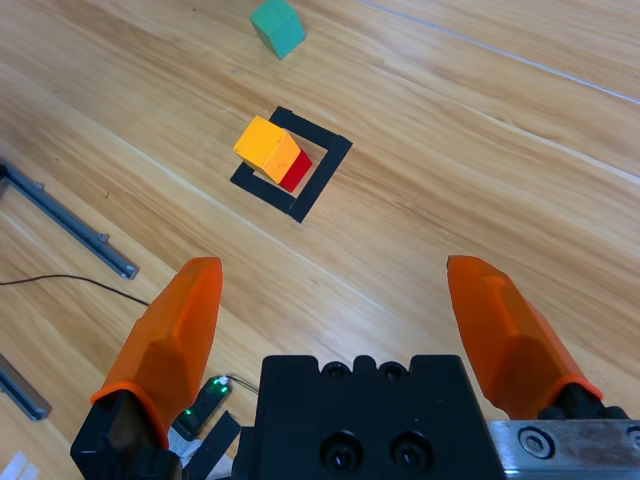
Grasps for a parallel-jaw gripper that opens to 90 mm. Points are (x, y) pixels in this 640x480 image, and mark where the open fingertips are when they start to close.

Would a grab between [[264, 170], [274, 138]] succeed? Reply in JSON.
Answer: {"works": false, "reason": "too_narrow"}

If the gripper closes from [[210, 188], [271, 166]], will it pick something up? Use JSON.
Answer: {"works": false, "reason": "finger_hits_object"}

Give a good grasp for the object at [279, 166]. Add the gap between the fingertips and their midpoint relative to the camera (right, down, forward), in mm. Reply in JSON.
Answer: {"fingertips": [[235, 170], [308, 137]], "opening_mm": 79, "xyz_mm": [-47, -91, 380]}

